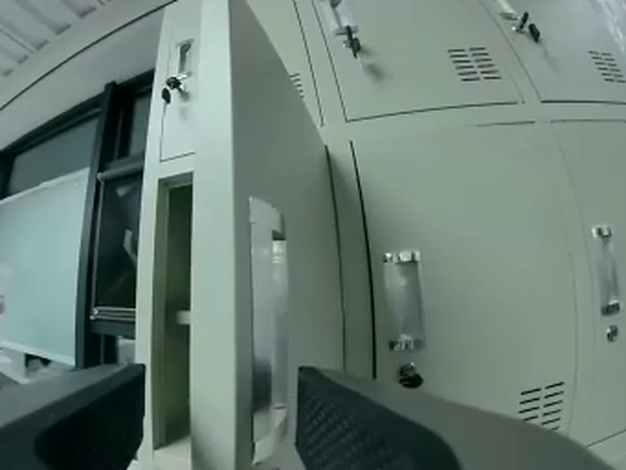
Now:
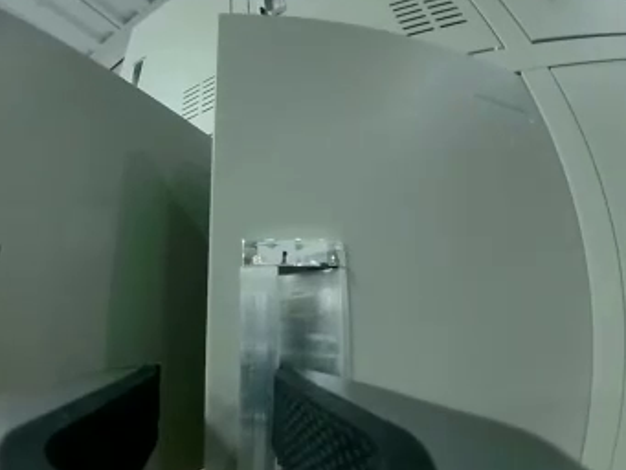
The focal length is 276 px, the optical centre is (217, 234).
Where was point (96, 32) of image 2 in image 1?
[76, 5]
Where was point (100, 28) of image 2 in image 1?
[81, 1]
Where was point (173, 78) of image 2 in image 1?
hidden
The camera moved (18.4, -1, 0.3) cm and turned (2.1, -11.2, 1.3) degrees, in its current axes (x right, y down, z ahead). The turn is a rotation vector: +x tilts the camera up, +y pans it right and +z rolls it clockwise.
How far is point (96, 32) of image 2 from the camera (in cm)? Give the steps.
Match in image 1: (76, 5)
Lens distortion: too large to triangulate
Estimated depth ~ 154.9 cm
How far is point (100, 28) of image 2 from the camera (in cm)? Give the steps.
Match in image 1: (81, 1)
Lens distortion: too large to triangulate
Estimated depth ~ 152.0 cm
